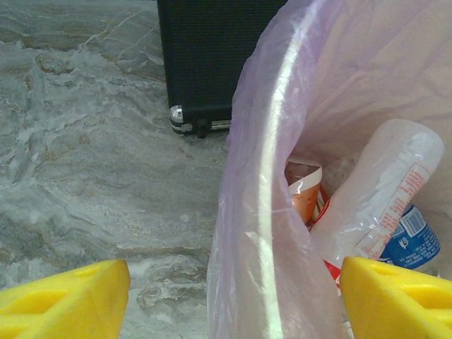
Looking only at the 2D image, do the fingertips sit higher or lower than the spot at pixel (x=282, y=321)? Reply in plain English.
In the 2D image, the fingertips appear higher than the spot at pixel (x=282, y=321).
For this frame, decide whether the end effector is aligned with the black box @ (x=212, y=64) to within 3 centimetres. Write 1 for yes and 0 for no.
0
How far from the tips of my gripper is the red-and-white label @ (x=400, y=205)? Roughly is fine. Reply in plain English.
Right now, the red-and-white label @ (x=400, y=205) is 18 centimetres from the gripper tips.
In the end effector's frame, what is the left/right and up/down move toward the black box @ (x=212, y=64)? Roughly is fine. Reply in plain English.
To center the black box @ (x=212, y=64) on the tool axis, the gripper moves 3 centimetres to the left and 4 centimetres up.
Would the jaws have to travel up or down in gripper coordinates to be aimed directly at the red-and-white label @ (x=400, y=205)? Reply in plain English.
For pointing at the red-and-white label @ (x=400, y=205), the required vertical shift in the tool frame is down.
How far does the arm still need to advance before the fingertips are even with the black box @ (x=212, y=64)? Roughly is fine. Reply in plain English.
Moving straight along its axis, the tool tip reaches the level of the black box @ (x=212, y=64) after 30 centimetres.
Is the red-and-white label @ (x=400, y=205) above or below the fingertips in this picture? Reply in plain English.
The red-and-white label @ (x=400, y=205) appears above the fingertips in the picture.
